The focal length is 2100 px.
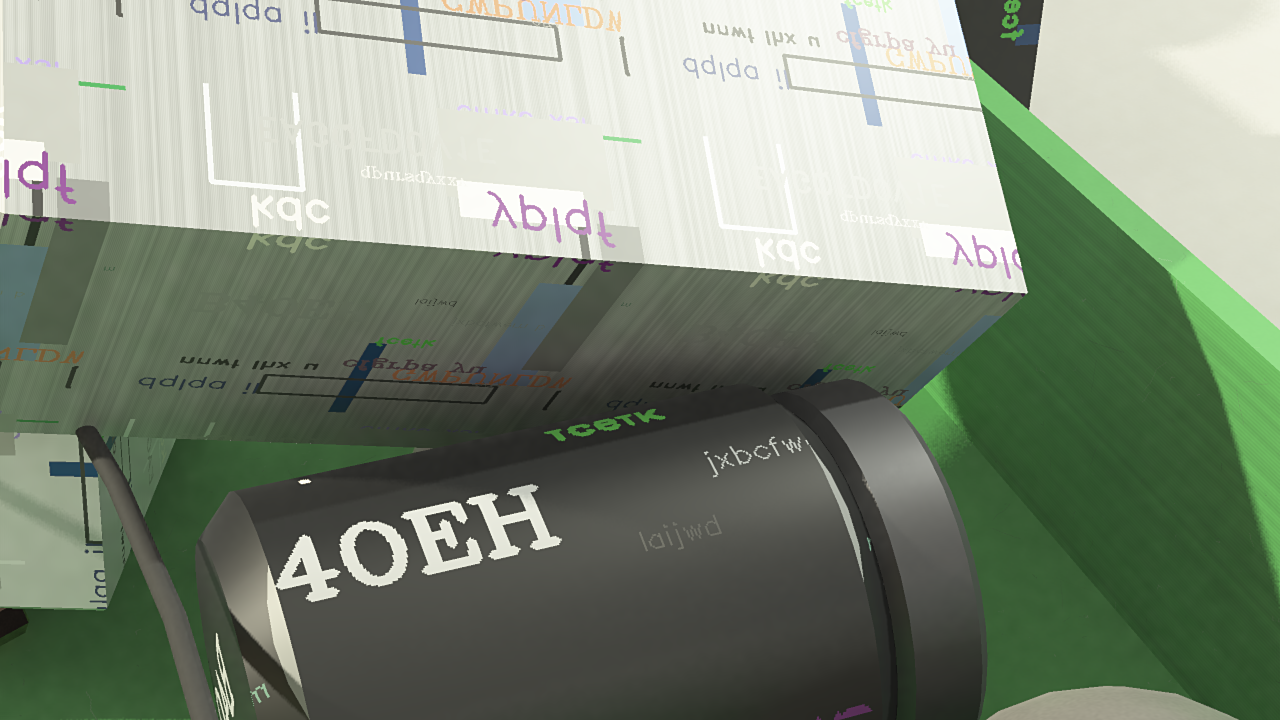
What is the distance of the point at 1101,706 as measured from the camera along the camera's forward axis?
274 millimetres

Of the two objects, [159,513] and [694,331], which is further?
[159,513]

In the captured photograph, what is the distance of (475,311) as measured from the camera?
0.310m

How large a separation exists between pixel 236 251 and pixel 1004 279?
121 millimetres

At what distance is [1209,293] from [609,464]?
0.108 m

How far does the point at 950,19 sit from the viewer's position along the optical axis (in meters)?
0.352

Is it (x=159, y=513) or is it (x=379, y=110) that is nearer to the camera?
(x=379, y=110)

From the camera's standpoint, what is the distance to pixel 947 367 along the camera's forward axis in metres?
0.433

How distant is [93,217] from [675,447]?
0.295 ft

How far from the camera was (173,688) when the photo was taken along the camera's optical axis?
0.366 metres

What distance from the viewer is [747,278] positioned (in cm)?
31.2

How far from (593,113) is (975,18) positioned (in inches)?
7.13

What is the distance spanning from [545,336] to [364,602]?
0.057 metres

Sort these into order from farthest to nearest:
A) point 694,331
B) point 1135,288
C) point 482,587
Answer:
point 1135,288 > point 694,331 > point 482,587

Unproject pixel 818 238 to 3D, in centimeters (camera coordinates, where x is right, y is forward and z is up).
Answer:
(2.7, 31.9, 1.8)

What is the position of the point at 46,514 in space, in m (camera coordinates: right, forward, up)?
(-0.096, 0.338, -0.025)

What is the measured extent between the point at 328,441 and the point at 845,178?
3.71 inches

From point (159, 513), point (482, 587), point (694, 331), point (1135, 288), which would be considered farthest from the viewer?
point (159, 513)

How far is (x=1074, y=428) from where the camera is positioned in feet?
1.275

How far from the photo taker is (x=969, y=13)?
0.468 m

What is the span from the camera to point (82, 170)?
275 millimetres

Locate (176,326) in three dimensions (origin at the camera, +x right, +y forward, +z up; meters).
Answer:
(-0.067, 0.301, 0.005)
